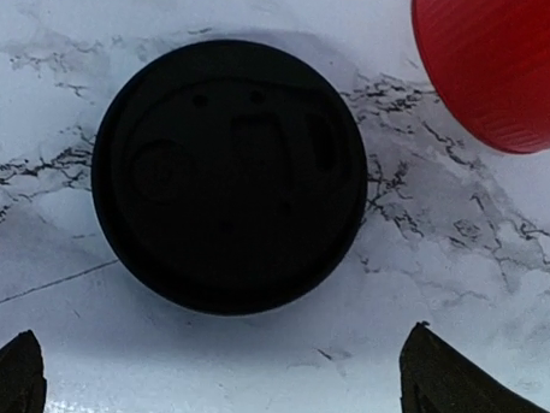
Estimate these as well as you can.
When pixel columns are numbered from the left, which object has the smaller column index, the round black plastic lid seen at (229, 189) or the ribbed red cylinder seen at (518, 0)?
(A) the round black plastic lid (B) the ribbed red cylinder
A
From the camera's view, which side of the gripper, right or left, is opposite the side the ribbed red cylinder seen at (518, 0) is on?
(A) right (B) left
B
